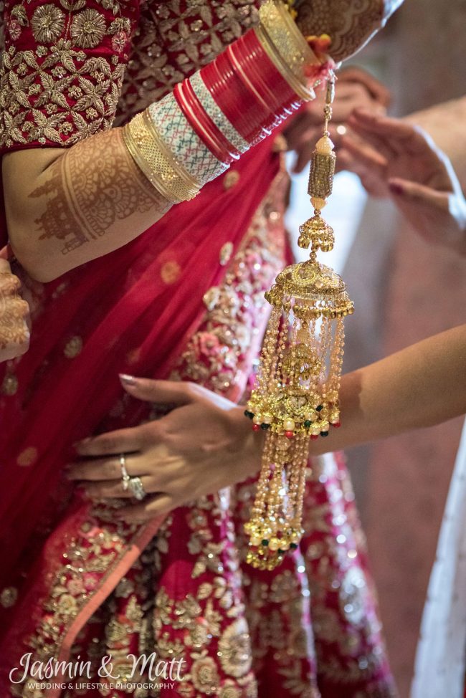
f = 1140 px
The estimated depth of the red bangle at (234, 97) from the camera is 0.81 m.
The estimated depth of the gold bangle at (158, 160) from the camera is 0.82 m.
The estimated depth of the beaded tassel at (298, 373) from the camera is 0.89 m.
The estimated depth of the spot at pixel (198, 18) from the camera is 0.92 m.
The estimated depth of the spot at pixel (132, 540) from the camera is 0.98 m.
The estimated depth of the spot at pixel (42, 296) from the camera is 0.93 m.
